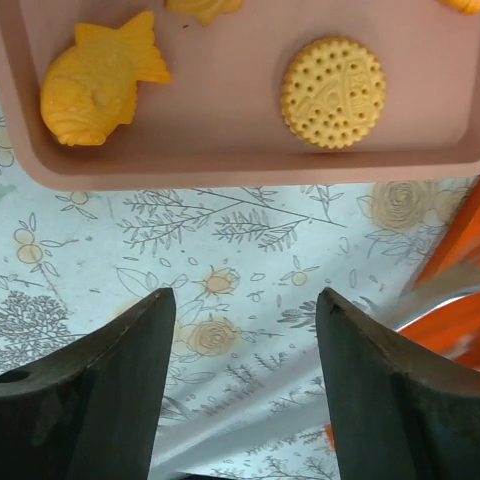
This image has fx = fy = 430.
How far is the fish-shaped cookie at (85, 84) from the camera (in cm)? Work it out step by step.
Physical span ~ 5.2 cm
Endpoints: (40, 97), (165, 63)
Span in the image = sqrt((165 - 40)**2 + (97 - 63)**2) = 130 px
Depth = focal length * physical span / span in the image = 430 * 5.2 / 130 = 17.2 cm
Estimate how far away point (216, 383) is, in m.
0.282
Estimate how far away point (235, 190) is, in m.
0.234
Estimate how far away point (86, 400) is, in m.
0.070
